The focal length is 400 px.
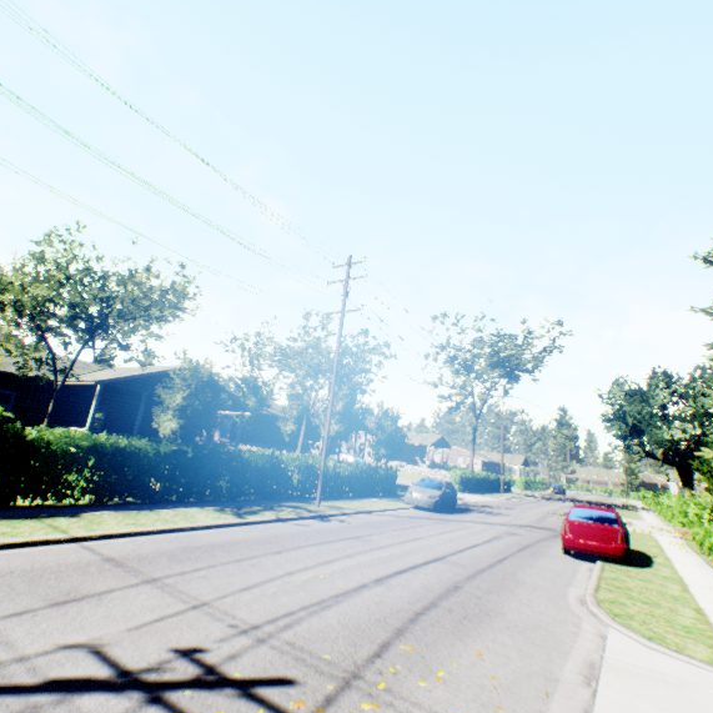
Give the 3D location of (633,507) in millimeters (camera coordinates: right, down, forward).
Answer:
(35886, 19692, 53082)

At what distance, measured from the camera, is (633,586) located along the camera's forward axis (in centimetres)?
1016

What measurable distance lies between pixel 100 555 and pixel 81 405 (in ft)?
68.3

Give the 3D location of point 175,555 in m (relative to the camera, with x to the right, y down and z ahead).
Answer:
(-3.75, 4.11, 8.29)

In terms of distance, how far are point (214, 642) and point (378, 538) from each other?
828 centimetres

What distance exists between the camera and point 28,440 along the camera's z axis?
10756 millimetres

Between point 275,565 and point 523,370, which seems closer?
point 275,565

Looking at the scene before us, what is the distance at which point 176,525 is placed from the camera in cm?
1051

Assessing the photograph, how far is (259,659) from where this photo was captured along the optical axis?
468cm

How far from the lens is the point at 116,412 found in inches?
1037

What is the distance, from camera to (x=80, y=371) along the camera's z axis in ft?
85.9

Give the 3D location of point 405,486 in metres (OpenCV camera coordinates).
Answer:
(4.26, 11.57, 35.82)

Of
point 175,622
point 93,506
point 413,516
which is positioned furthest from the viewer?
point 413,516

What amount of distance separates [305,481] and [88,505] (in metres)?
10.0

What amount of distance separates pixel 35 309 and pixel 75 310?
172cm

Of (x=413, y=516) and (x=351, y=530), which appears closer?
(x=351, y=530)

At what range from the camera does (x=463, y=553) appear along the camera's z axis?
11952 mm

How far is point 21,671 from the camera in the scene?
393 cm

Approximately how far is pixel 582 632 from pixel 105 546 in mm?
9111

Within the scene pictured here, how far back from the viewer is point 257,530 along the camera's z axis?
38.4 ft

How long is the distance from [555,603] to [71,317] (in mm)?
18442

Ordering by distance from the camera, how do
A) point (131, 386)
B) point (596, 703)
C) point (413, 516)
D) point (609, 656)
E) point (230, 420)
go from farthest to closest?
1. point (230, 420)
2. point (131, 386)
3. point (413, 516)
4. point (609, 656)
5. point (596, 703)

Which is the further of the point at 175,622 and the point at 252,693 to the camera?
the point at 175,622
